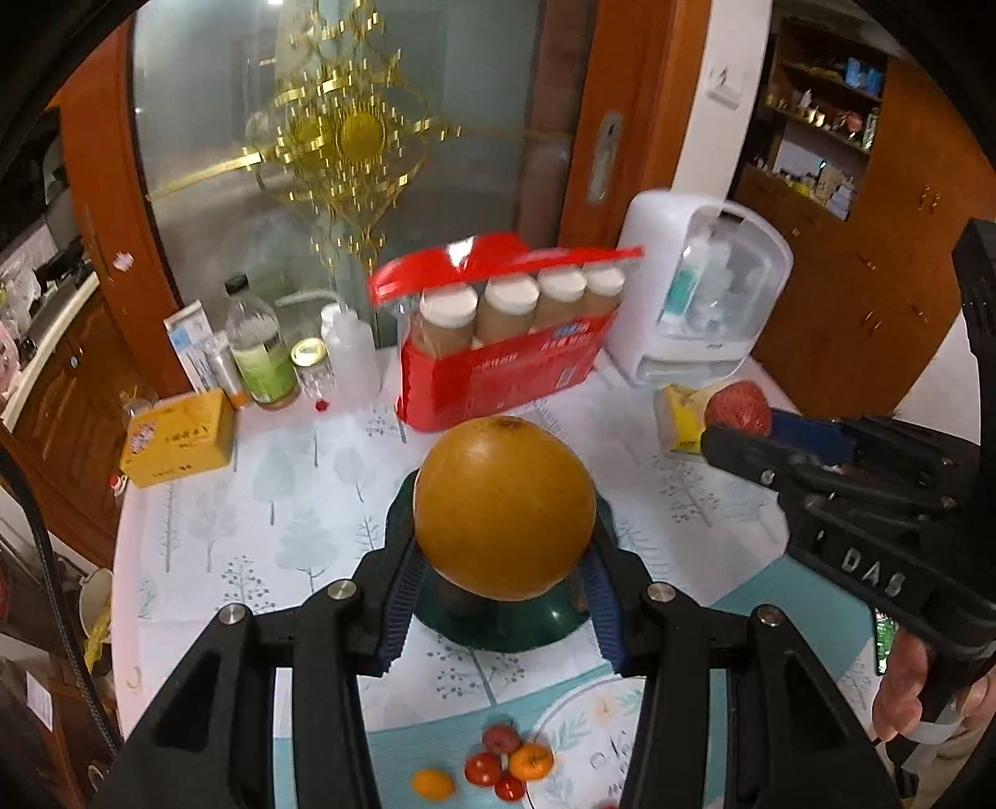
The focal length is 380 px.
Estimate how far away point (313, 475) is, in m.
0.419
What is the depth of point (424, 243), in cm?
50.5
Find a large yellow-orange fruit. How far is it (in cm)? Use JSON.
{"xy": [503, 495], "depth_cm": 8.1}
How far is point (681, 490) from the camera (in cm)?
45.1
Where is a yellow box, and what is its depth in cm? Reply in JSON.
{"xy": [185, 436], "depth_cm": 37.4}
